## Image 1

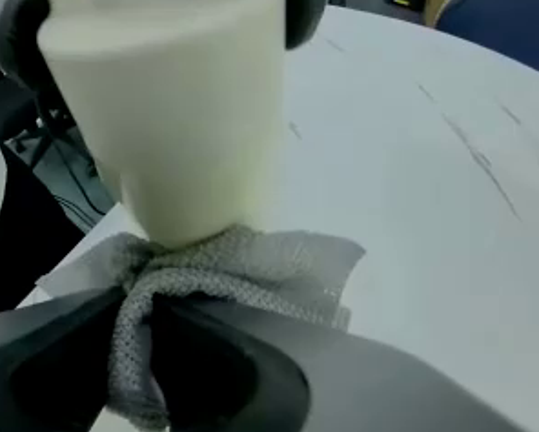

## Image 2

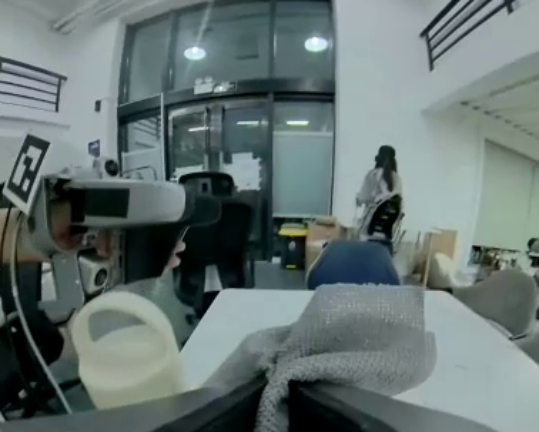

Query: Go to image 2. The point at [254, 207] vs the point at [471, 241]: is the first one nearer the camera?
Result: Yep.
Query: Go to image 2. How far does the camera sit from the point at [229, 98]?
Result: 3204 millimeters.
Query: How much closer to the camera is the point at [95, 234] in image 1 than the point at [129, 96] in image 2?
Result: 3070 millimeters.
